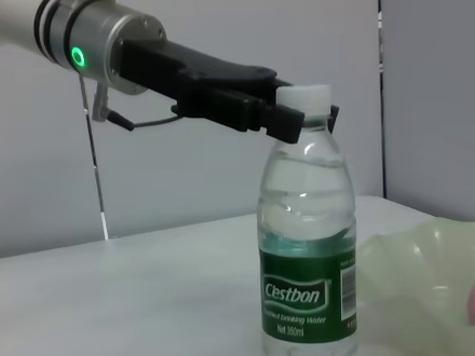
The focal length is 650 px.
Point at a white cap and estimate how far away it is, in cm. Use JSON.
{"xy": [310, 100], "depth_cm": 38.4}
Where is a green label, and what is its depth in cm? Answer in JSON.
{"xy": [308, 292], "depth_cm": 40.0}
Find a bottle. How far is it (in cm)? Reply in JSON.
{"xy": [306, 214], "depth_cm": 39.0}
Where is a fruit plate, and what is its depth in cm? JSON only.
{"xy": [418, 274], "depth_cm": 55.9}
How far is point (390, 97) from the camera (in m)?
0.896
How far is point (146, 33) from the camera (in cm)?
44.1
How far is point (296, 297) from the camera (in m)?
0.403
